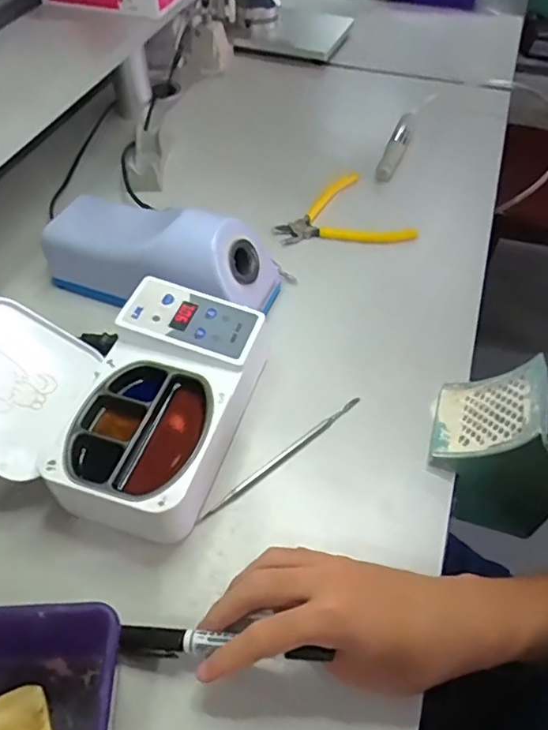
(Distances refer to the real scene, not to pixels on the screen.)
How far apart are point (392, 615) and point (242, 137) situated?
1.092 meters

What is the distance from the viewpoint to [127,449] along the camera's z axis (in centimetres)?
39.4

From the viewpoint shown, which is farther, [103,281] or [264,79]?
[264,79]

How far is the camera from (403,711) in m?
0.333

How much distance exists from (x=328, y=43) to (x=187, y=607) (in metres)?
1.332

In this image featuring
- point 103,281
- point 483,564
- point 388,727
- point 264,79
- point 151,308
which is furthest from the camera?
point 264,79

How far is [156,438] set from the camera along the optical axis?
0.412 meters

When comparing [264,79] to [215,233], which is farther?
[264,79]

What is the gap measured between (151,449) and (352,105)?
904 mm

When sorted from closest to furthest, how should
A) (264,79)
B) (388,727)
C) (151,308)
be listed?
(388,727) → (151,308) → (264,79)

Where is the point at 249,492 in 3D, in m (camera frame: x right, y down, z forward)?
(-0.019, 0.096, 0.425)

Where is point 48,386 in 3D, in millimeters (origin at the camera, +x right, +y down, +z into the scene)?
(-177, 17, 439)

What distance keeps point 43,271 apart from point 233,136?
0.741 metres

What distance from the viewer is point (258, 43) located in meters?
1.023

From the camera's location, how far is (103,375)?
1.413 feet

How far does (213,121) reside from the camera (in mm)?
1165

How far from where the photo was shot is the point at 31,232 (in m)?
0.637

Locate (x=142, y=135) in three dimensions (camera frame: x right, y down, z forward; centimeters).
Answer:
(-17.2, -30.1, 73.6)

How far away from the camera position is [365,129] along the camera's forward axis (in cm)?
113.5

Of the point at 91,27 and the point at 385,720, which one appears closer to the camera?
the point at 385,720

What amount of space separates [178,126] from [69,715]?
109.3 cm

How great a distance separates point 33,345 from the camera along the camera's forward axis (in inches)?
17.60

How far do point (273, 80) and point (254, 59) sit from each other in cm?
5.9
